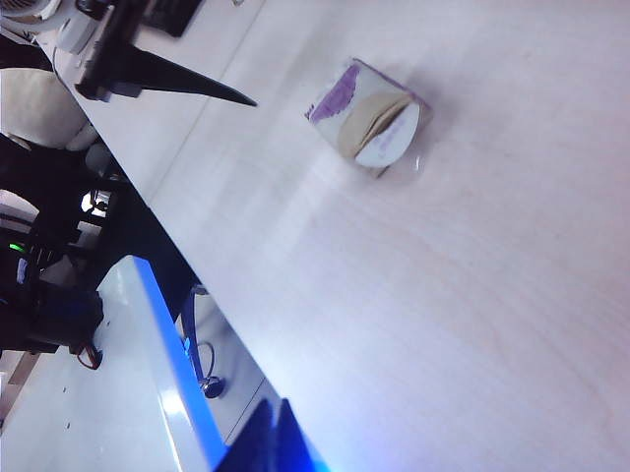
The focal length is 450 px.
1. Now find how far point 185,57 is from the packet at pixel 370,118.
The packet at pixel 370,118 and point 185,57 are 44.0cm apart.
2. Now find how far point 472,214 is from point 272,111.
Point 272,111 and point 472,214 are 23.3cm apart.
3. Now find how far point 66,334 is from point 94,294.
Point 94,294 and point 66,334 are 5.7cm apart.
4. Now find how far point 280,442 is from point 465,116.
Point 465,116 and point 280,442 are 21.9cm apart.
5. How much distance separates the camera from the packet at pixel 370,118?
From where the picture was taken, the packet at pixel 370,118 is about 26.3cm away.
